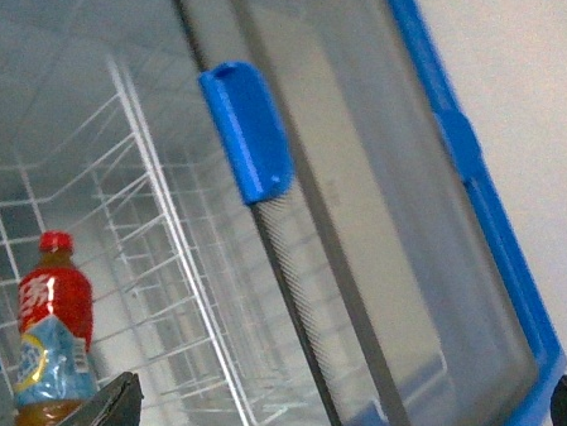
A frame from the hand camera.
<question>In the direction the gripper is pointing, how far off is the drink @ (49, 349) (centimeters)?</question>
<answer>24.6cm</answer>
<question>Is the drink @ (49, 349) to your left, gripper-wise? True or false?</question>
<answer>True</answer>
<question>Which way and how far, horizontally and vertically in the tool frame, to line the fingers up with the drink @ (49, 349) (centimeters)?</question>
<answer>21.2cm left, 18.1cm down</answer>
